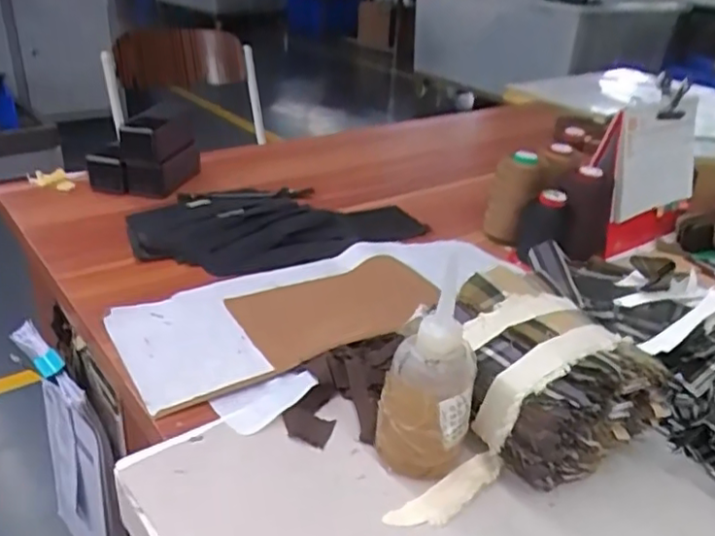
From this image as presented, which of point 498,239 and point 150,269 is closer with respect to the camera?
point 150,269

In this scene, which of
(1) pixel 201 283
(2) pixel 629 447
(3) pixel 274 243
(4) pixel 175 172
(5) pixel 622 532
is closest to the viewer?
(5) pixel 622 532

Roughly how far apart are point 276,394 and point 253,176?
504mm

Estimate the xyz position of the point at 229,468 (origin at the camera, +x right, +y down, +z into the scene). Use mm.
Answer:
(-92, 145, 461)

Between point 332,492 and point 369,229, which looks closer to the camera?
point 332,492

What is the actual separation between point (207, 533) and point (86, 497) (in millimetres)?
410

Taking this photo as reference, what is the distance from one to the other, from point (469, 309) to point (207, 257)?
0.340 m

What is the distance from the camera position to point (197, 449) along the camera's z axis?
47.5 centimetres

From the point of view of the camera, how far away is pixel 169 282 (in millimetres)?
682

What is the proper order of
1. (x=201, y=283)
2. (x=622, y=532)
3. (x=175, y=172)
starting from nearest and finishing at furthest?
(x=622, y=532) < (x=201, y=283) < (x=175, y=172)

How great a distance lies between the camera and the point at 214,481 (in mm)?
449

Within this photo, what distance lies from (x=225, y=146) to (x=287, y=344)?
45.1cm

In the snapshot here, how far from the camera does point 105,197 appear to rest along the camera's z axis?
2.769ft

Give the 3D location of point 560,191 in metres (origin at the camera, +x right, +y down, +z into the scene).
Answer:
(0.235, -0.089, 0.740)

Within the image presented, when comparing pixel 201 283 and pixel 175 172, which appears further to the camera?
pixel 175 172

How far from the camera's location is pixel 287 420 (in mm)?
496

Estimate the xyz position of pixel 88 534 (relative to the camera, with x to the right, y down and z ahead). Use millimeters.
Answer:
(-332, 329, 787)

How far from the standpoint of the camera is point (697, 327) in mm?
542

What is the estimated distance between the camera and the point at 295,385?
53.0 centimetres

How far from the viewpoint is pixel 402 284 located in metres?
0.736

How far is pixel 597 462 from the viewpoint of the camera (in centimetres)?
47.4

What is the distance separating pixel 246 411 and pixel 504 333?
0.213 m

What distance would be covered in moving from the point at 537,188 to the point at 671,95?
0.215 metres
